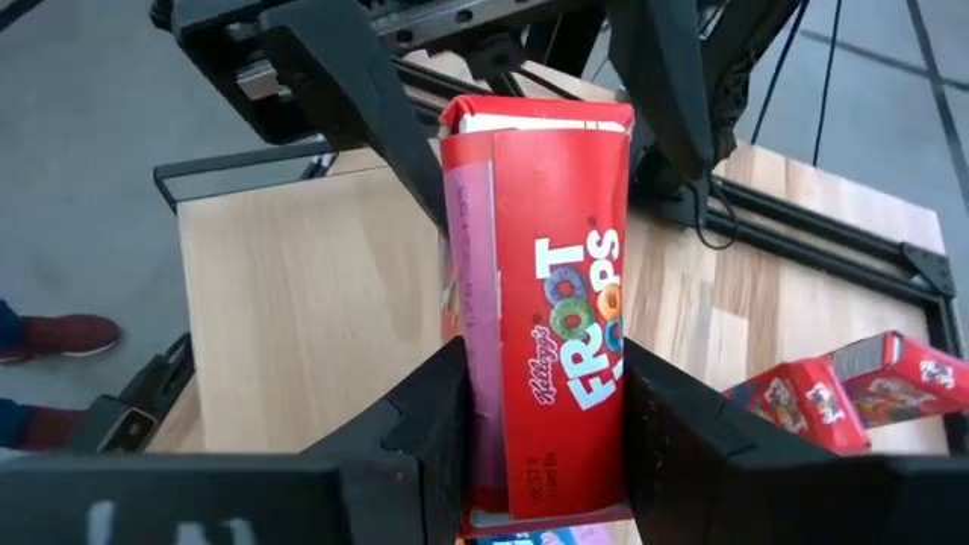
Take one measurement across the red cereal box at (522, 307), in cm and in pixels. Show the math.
Real size ≈ 2.7 cm
Endpoints: (461, 307), (621, 308)
Apparent size = √((621 − 461)² + (308 − 307)²) = 160 px
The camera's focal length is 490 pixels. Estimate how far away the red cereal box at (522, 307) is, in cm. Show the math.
Distance from the camera = focal length × real size / apparent size = 490 × 2.7 / 160 = 8.3 cm
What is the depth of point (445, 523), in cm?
7.6
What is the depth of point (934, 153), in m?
2.165
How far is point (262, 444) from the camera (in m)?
0.267
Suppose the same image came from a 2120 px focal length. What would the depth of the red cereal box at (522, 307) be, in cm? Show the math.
Distance from the camera = focal length × real size / apparent size = 2120 × 2.7 / 160 = 35.8 cm
